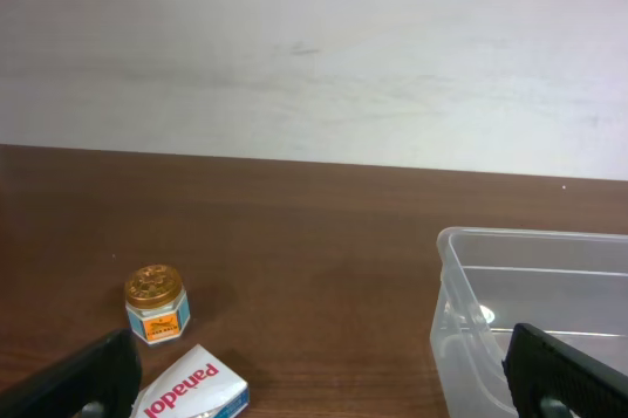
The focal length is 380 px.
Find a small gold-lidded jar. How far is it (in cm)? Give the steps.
Location: (157, 309)
Opposite edges: (147, 266), (166, 340)
Span in the image = √((166 − 147)² + (340 − 266)²) = 76 px
Physical span ≈ 5.8 cm
Distance = focal length × physical span ÷ span in the image = 380 × 5.8 ÷ 76 = 29.0 cm
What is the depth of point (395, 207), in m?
0.512
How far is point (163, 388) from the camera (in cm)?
22.7
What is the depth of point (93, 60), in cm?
55.6
